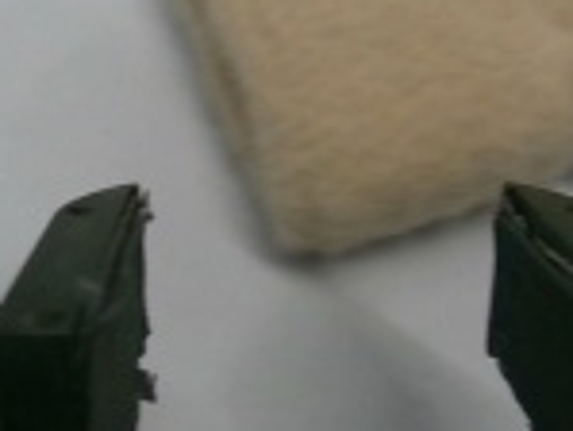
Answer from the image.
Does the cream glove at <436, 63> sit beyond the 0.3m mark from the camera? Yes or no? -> No.
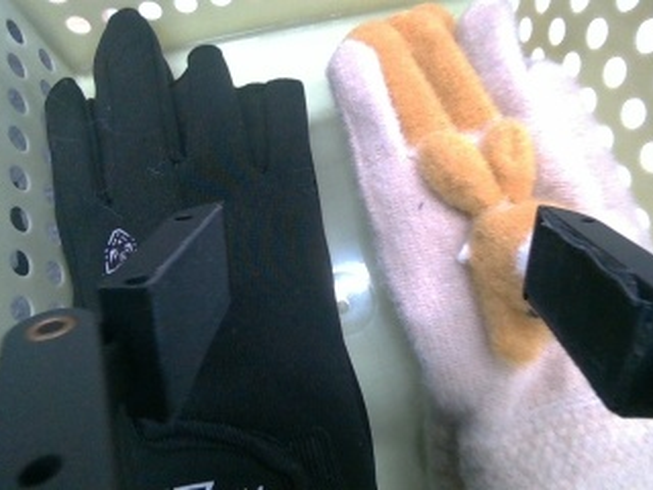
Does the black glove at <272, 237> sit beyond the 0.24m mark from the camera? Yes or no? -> No.
